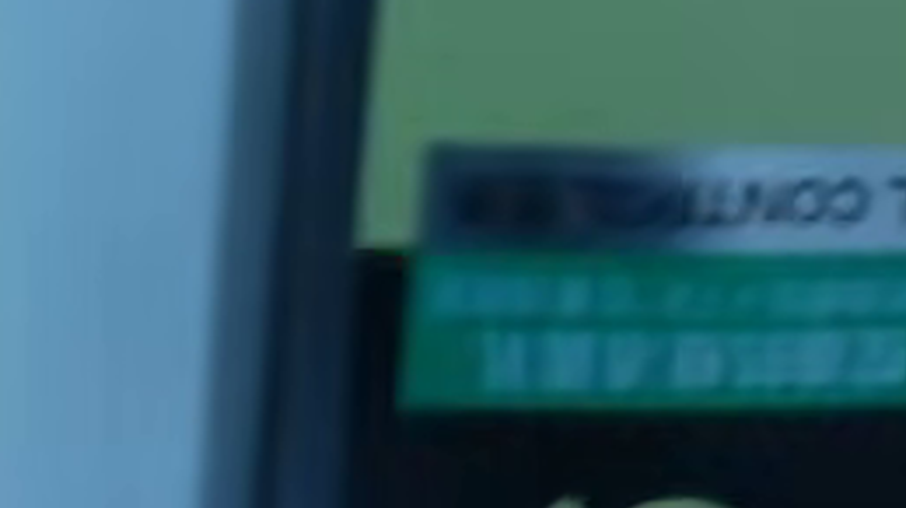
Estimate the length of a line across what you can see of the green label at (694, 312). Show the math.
Real size ≈ 1.5 cm
Edges: (694, 257), (694, 408)
Size in pixels = 408 − 257 = 151 px
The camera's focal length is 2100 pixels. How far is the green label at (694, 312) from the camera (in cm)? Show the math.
Distance = focal length × real size ÷ size in pixels = 2100 × 1.5 ÷ 151 = 20.9 cm
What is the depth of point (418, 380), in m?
0.191
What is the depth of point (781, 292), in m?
0.194
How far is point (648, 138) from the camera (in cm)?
18.7
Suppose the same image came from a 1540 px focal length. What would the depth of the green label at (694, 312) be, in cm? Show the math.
Distance = focal length × real size ÷ size in pixels = 1540 × 1.5 ÷ 151 = 15.3 cm
